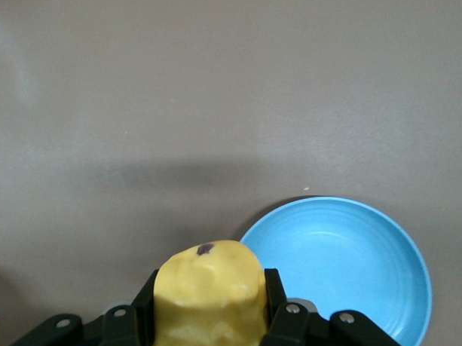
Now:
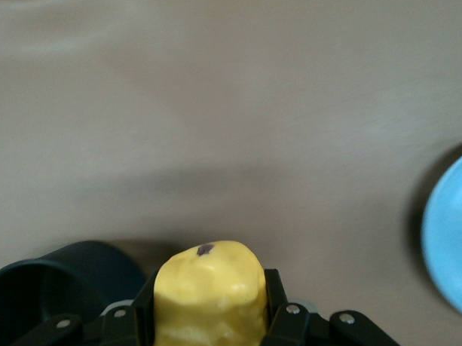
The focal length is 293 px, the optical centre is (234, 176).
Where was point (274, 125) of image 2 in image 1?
[110, 170]
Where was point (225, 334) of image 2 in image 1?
moved
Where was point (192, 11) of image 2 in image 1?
[43, 54]
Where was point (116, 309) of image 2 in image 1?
on the gripper
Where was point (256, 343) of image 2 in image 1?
moved
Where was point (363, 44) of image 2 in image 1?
[192, 102]
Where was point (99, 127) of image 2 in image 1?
out of view
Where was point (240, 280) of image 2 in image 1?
moved
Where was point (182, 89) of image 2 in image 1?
[31, 127]
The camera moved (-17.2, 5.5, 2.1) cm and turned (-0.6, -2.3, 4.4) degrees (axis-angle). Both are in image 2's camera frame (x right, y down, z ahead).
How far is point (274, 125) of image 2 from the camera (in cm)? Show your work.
Same point in image 1: (110, 170)
Lens distortion: small
With the camera's turn undone = (110, 170) rotated by (0.6, 2.3, -4.4) degrees = (123, 176)
Shift in x = 123 - 274 = -151 px
Pixels from centre = 123 - 234 = -111 px
Depth = (focal length · move right - pixels from centre · move ahead) / shift = (293 · (-17.2) - (-111) · 2.1) / (-151) = (-5039.6 - (-233.1)) / (-151) = -4806.5 / (-151) = 31.8 cm
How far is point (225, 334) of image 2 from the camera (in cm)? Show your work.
Same point in image 1: it moved, so can't triangulate
Depth ≈ 12.2 cm
